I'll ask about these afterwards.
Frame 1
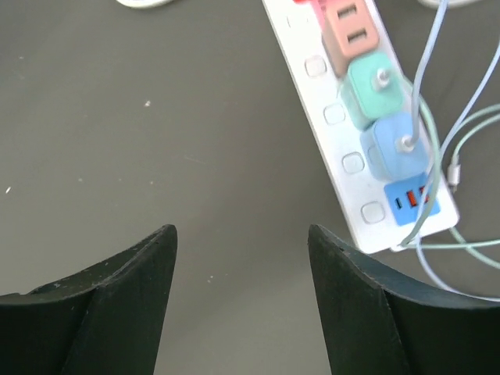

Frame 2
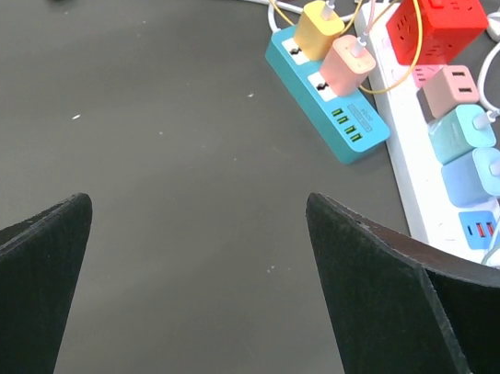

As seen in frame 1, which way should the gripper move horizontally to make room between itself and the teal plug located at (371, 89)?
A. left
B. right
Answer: A.
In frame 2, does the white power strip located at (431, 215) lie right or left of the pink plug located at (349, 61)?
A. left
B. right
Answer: B.
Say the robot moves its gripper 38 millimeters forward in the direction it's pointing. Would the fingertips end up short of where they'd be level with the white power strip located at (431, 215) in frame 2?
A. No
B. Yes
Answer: B.
